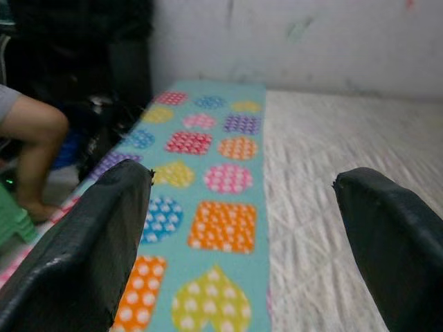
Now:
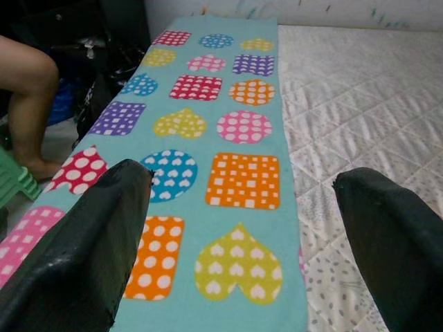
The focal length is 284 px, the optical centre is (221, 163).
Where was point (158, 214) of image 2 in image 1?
[145, 255]
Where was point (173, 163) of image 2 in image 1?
[162, 210]
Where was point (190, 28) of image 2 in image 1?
[187, 90]
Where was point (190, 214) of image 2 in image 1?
[173, 256]
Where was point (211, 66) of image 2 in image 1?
[204, 124]
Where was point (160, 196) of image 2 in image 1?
[148, 239]
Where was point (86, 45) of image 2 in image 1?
[95, 102]
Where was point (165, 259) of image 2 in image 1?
[146, 296]
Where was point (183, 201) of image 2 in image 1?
[167, 244]
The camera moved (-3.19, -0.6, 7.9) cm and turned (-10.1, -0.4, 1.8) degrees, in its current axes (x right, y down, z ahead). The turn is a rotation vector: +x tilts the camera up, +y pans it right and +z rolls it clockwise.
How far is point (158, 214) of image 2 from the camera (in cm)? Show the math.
Same point in image 1: (145, 255)
Lens distortion: small
With the camera's turn undone = (145, 255) rotated by (10.1, 0.4, -1.8) degrees = (152, 204)
Parallax in y = 204 - 214 = -10 px
Pixels from centre = 204 - 163 = 41 px
Depth = (focal length × move down - pixels from centre × move ahead) / parallax = (284 × (-0.6) - 41 × 7.9) / (-10) = (-170.4 - 323.9) / (-10) = -494.3 / (-10) = 49.4 cm
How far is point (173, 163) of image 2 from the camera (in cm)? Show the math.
Same point in image 1: (162, 210)
Lens distortion: small
With the camera's turn undone = (162, 210) rotated by (10.1, 0.4, -1.8) degrees = (166, 161)
Parallax in x = 166 - 173 = -7 px, too small to triangulate
Estimated depth ≈ 59.0 cm
